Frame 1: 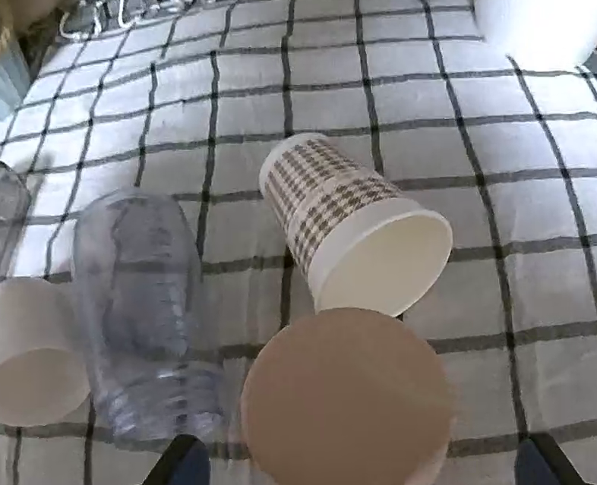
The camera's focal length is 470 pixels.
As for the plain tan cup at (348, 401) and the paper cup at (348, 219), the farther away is the paper cup.
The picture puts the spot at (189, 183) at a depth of 31.5 cm.
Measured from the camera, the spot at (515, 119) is 29.9 cm away.
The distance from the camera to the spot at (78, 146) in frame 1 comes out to 36.8 cm.
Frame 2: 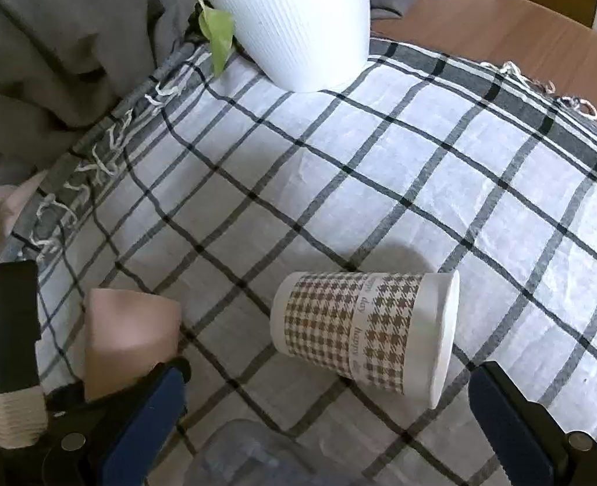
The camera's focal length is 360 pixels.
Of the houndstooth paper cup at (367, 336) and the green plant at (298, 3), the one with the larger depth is the green plant.
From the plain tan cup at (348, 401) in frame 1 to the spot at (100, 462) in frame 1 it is 18.2 cm.
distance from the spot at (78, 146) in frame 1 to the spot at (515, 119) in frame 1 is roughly 34.8 cm
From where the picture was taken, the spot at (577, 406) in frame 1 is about 19.2 cm away.
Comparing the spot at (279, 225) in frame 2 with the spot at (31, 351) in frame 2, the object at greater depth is the spot at (279, 225) in frame 2.
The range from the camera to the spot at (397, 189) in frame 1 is 21.0 cm.
